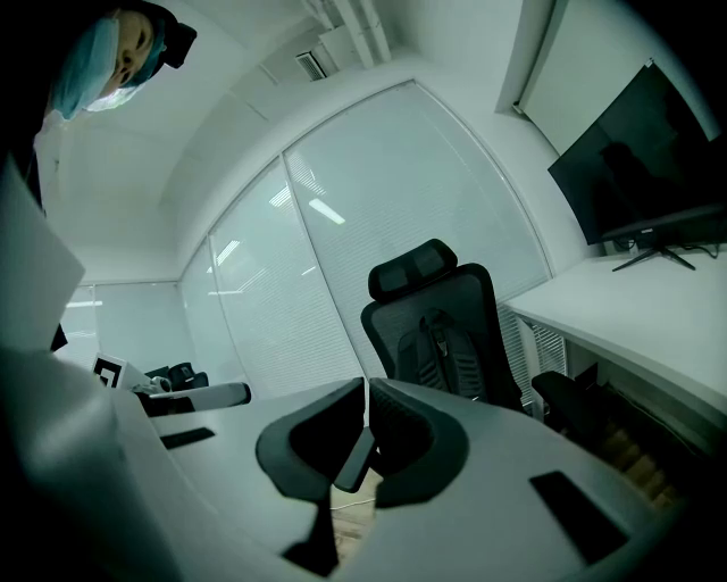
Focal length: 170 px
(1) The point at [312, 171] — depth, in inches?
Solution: 41.2
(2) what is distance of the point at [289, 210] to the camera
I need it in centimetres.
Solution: 111.2
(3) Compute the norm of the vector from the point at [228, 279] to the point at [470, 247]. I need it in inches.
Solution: 74.9
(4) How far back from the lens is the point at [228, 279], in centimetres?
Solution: 135.9
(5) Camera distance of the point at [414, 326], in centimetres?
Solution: 67.2
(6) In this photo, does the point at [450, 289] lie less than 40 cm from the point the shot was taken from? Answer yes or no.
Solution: no
